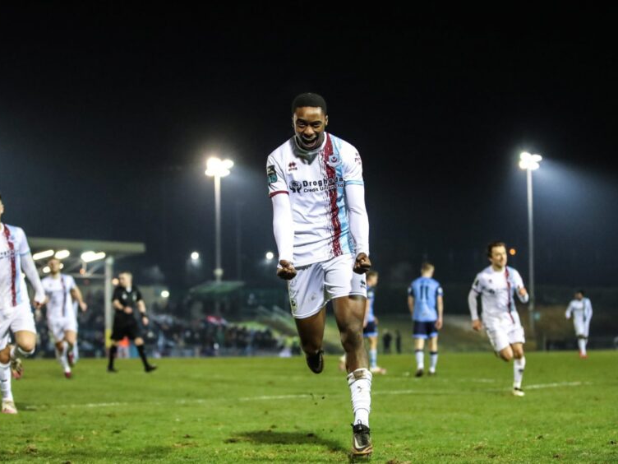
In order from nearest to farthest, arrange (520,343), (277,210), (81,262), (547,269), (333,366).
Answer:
(277,210), (520,343), (333,366), (81,262), (547,269)

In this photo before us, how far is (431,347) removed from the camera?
22112 millimetres

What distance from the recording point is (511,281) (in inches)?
595

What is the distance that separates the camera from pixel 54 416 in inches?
437

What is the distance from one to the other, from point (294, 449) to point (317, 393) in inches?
301

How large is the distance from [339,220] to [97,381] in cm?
1262

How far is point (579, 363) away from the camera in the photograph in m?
28.0

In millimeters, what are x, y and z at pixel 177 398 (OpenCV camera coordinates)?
(-2059, 2598, 14423)

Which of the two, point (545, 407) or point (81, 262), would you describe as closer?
point (545, 407)

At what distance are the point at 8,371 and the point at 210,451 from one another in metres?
5.09

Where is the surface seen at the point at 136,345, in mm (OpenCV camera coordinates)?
(-4078, 2677, 21878)

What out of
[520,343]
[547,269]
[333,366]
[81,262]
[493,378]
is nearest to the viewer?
[520,343]

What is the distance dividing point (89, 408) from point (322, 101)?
666cm

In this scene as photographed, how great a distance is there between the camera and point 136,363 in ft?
99.5

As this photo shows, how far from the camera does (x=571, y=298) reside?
2794 inches

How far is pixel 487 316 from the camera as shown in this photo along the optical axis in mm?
15190

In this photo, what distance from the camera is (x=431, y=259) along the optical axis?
7900 centimetres

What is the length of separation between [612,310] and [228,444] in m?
65.2

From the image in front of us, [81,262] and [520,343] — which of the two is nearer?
[520,343]

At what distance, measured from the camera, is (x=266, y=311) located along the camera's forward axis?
56.5 m

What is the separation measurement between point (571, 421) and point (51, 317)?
15.3 m

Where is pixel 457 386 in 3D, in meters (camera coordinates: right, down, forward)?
(2.75, 2.86, 17.20)

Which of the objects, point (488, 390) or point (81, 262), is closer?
point (488, 390)
